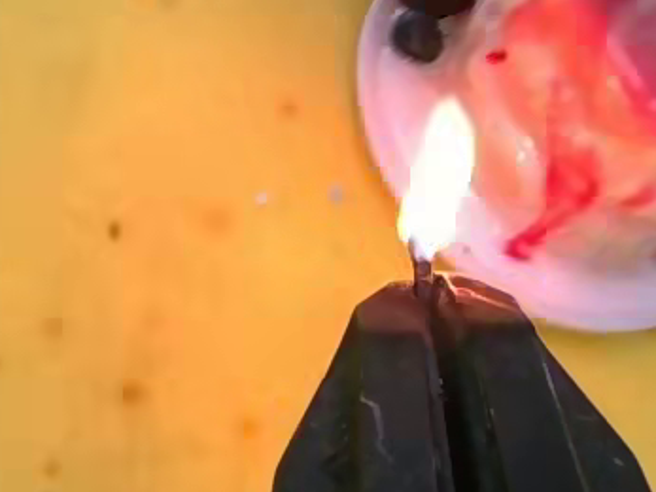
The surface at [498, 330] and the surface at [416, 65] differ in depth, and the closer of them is the surface at [498, 330].
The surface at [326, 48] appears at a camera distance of 7.7 inches.
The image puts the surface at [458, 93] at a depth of 6.9 inches.
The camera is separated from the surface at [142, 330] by 6.1 inches.
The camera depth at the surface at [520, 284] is 6.8 inches.
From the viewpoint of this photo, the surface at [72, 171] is 6.3 inches away.
